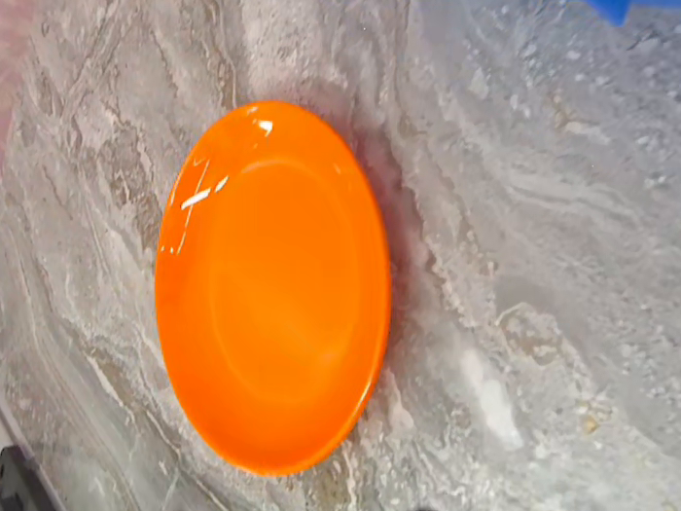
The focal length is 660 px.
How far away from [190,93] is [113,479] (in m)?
0.219

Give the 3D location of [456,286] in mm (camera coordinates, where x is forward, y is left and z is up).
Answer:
(246, -41, -9)

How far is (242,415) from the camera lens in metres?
0.303

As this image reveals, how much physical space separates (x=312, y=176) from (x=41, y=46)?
1.071ft

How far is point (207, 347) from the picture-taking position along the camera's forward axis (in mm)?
322

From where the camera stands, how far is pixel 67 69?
45.5 centimetres

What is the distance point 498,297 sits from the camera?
0.235m

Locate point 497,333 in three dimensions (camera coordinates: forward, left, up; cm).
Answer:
(23.5, -5.3, -2.4)

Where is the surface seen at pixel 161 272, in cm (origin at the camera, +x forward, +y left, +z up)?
(33.4, 9.3, -0.7)

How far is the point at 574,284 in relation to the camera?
218mm

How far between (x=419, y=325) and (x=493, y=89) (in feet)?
0.284

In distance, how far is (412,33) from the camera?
25.8 cm

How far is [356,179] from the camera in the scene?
9.96 inches

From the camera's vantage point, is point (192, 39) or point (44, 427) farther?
point (44, 427)

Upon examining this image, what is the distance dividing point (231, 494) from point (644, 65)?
0.248m

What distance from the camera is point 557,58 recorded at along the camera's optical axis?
22.0 centimetres

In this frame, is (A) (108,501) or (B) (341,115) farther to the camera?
(A) (108,501)

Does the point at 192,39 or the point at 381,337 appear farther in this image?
the point at 192,39

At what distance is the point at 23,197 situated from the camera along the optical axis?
49.7cm

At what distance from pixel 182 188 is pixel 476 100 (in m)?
0.156

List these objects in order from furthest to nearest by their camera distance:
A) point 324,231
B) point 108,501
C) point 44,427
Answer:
point 44,427 → point 108,501 → point 324,231

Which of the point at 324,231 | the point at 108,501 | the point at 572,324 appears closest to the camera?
the point at 572,324

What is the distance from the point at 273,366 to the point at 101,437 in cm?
17.1
